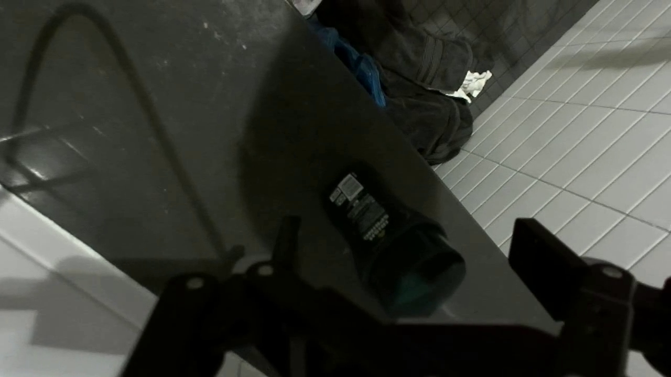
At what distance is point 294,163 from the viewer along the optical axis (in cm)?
27.2

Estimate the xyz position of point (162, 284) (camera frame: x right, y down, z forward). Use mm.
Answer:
(-128, 71, 283)

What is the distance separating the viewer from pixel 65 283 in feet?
0.762

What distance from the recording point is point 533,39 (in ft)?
4.205

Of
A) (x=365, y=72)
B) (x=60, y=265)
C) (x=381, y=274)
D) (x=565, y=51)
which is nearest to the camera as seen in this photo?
(x=381, y=274)

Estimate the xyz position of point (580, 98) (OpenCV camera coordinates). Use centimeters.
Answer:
(62.8, -23.1, 98.9)

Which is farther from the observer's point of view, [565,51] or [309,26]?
[565,51]

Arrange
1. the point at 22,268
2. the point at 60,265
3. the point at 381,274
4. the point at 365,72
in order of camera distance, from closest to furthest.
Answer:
the point at 381,274 < the point at 22,268 < the point at 60,265 < the point at 365,72

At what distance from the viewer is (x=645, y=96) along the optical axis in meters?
0.838

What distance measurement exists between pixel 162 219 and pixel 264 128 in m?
0.096

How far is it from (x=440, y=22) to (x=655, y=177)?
76.0 cm

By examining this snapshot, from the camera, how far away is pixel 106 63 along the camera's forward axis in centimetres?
23.3

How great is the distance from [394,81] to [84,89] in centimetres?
100.4

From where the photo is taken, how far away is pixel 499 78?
4.241 feet

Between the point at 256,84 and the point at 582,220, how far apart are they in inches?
28.37

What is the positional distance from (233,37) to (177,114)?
0.200 feet

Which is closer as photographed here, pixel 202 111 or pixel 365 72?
pixel 202 111

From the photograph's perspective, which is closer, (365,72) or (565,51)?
(365,72)

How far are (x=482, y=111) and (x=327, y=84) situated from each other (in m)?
1.186

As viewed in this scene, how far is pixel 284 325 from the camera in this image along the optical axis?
97mm

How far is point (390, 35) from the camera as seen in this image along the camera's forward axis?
1.101m

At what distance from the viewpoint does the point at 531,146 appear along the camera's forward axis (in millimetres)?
995

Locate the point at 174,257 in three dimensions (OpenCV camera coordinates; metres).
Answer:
(-0.117, 0.050, 0.279)
